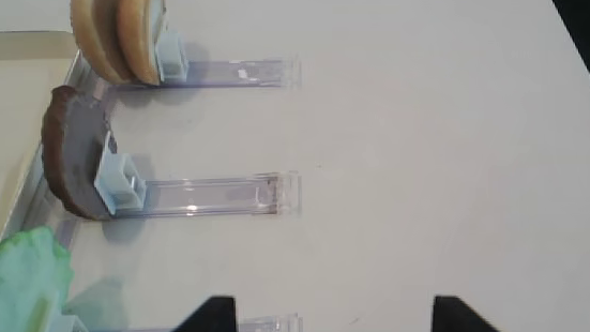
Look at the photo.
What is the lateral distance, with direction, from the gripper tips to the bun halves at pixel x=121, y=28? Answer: 0.166 m left
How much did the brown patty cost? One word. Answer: Unknown
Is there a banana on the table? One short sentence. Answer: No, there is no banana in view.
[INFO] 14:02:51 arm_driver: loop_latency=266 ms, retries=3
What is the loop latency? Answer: It is 266 ms.
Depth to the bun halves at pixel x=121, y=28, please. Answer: about 0.417 m
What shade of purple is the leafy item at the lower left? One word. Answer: Green
